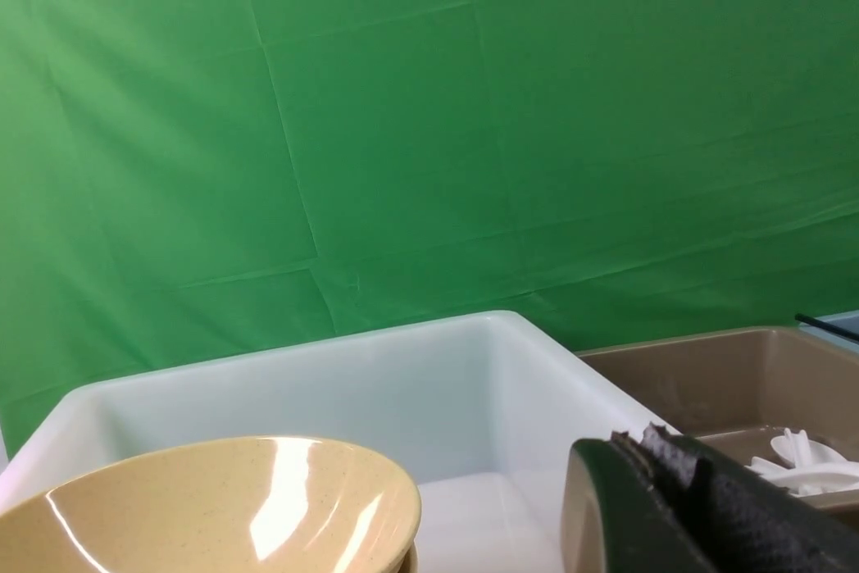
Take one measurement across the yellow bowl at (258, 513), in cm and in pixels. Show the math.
Physical span ~ 22.2 cm
Edge pixels: (5, 513), (420, 513)
Span in pixels = 420 - 5 = 415 px
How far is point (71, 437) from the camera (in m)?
0.61
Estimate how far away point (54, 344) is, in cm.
73.0
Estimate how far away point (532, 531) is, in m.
0.59
